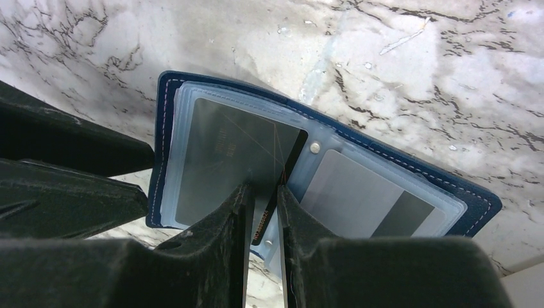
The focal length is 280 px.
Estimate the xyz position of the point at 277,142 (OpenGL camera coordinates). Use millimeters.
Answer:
(2, 6, -135)

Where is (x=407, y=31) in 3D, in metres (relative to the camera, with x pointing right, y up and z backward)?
(0.051, 0.047, -0.105)

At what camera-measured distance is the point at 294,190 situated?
0.145 m

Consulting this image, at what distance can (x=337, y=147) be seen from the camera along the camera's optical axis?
0.425 ft

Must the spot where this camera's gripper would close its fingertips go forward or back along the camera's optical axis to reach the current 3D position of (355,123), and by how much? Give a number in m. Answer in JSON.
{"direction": "back", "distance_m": 0.023}

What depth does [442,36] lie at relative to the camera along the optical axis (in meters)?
0.102

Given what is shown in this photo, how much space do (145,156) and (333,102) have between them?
91 millimetres

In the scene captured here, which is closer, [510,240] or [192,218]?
[510,240]

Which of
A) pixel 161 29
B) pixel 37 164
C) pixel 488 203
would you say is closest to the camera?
pixel 37 164

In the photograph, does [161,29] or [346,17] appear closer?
[346,17]

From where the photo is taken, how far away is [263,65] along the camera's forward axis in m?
0.130

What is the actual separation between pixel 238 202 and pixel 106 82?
4.77 inches

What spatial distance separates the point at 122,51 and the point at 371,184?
0.152 m

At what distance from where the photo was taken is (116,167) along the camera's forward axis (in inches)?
5.14

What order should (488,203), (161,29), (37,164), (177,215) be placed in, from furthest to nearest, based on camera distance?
(177,215), (161,29), (488,203), (37,164)

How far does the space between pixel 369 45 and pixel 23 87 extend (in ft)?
0.775

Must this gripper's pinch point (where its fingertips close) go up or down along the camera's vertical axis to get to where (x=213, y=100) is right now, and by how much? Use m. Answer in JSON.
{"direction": "up", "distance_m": 0.045}

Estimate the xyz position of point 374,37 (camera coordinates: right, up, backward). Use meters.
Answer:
(0.040, 0.047, -0.110)

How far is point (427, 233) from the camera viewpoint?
0.131m

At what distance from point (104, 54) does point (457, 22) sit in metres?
0.176

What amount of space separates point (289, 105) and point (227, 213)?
6.0cm

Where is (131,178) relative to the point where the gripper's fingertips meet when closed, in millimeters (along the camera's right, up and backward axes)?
(-82, 5, -21)

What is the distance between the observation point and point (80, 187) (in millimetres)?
100

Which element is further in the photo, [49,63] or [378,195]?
[49,63]

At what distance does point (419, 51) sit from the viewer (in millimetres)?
106

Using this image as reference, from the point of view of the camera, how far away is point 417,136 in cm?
11.9

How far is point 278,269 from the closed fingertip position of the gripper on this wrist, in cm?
6.2
